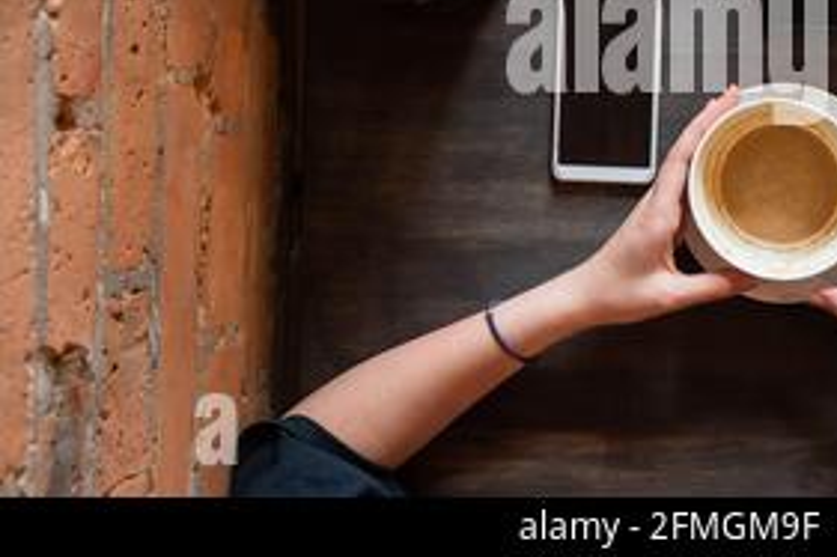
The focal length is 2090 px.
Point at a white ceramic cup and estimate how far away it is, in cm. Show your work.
Position in the image: (787, 260)
Opposite edges: (746, 102), (817, 290)
Span in the image = sqrt((817 - 746)^2 + (290 - 102)^2) = 201 px
Actual span ≈ 12.2 cm
Depth = focal length * actual span / span in the image = 2090 * 12.2 / 201 = 126.9 cm
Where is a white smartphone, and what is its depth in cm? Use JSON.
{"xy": [609, 75], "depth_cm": 136.4}
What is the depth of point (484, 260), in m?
1.378
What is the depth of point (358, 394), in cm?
132.5
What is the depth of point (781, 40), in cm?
136.5
